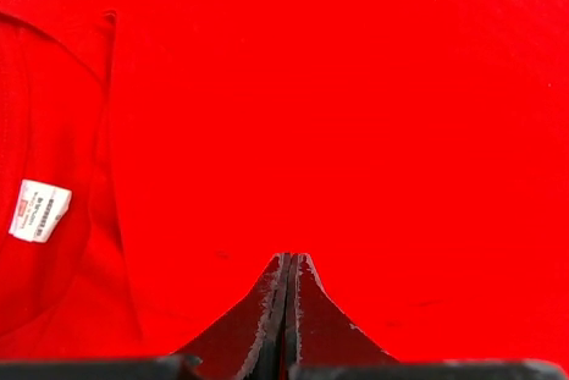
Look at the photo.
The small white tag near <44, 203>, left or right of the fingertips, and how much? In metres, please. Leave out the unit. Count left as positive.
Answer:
+0.109
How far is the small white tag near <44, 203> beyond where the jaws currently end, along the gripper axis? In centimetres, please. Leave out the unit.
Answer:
4.8
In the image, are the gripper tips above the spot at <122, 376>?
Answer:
yes
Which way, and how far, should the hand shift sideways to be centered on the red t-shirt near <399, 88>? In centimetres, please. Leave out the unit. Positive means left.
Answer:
-6.1
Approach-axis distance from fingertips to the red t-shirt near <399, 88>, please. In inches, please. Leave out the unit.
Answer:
6.6
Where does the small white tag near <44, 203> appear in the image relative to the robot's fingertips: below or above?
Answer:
above
